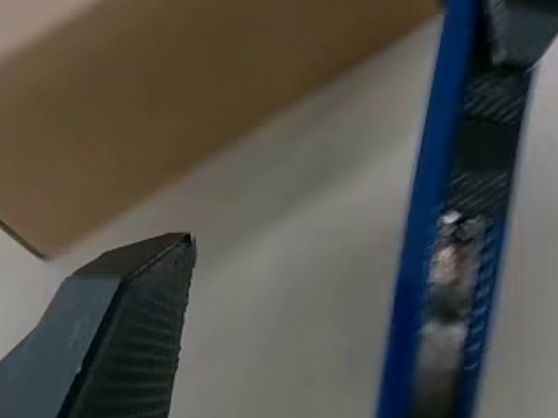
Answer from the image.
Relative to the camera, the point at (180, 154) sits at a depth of eight inches.
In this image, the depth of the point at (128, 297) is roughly three inches.
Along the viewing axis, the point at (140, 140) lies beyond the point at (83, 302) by four inches.
